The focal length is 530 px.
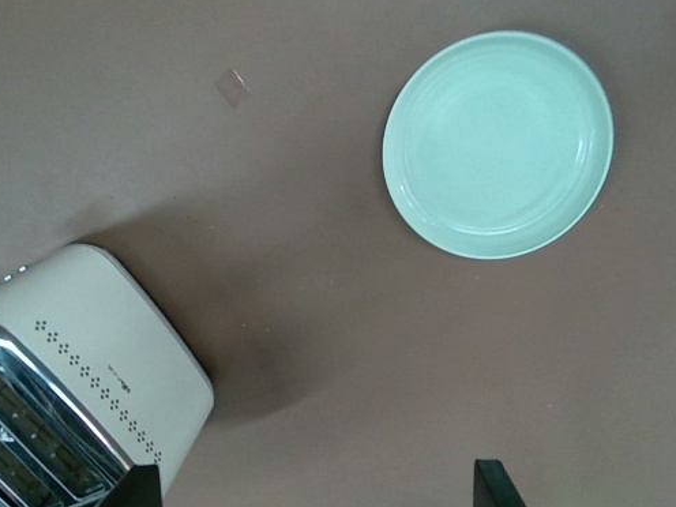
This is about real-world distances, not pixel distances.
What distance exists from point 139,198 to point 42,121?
0.118 m

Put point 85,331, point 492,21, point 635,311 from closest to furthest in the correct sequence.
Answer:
1. point 492,21
2. point 85,331
3. point 635,311

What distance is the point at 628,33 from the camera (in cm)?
43.9

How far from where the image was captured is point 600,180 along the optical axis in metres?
0.468

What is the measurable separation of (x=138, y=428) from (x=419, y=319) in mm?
298

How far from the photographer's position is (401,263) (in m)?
0.546

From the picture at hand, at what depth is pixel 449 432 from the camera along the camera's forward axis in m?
0.620

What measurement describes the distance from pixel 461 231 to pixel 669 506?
17.80 inches

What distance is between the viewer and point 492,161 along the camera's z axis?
1.603ft

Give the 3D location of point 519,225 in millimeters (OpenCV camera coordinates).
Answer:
(175, -27, 503)

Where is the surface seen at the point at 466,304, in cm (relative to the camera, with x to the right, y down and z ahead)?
(13.6, 5.4, 55.3)

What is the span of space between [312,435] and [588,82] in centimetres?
48.8

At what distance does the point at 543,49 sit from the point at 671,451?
0.480 meters

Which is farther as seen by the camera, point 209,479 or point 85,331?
point 209,479

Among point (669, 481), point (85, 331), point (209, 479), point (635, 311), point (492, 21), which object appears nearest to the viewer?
point (492, 21)

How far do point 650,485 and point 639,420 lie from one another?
102mm

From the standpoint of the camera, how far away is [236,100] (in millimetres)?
505

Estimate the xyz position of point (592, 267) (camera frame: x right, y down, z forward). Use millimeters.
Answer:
(254, 14, 519)

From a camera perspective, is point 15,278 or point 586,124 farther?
point 15,278

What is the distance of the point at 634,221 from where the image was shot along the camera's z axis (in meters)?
0.496

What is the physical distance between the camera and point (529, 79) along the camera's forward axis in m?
0.456

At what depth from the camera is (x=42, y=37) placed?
0.508m

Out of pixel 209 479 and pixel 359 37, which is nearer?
pixel 359 37
